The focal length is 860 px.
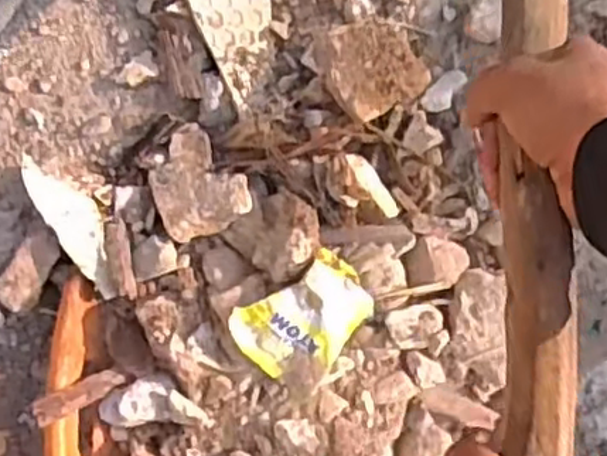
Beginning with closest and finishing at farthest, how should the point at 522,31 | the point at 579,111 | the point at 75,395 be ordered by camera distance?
the point at 579,111
the point at 522,31
the point at 75,395

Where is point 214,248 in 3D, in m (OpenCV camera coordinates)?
(-0.080, 0.018, 0.773)

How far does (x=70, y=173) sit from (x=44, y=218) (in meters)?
0.05

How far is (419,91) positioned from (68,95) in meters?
0.32

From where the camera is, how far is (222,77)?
2.521ft

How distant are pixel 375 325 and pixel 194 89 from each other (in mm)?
264

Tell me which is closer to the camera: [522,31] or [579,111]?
[579,111]

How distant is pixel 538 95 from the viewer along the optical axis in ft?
1.39

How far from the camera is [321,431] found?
2.422 ft

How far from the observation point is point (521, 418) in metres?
0.40

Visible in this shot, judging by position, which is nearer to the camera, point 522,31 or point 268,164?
point 522,31

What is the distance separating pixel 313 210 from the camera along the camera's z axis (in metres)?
0.73

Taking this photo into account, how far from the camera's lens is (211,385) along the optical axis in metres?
0.74

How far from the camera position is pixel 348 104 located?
74.4 cm

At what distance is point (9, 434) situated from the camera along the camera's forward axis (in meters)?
0.80

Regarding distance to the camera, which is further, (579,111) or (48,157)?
(48,157)

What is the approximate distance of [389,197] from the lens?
75.5 centimetres

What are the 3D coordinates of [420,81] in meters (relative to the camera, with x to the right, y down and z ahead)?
(0.106, -0.132, 0.777)

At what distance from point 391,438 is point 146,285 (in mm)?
256

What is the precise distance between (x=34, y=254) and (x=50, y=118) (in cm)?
12.5

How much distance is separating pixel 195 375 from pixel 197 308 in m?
0.06

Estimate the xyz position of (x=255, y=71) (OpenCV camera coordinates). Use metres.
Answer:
(-0.043, -0.141, 0.775)

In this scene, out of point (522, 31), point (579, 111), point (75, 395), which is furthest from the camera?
point (75, 395)
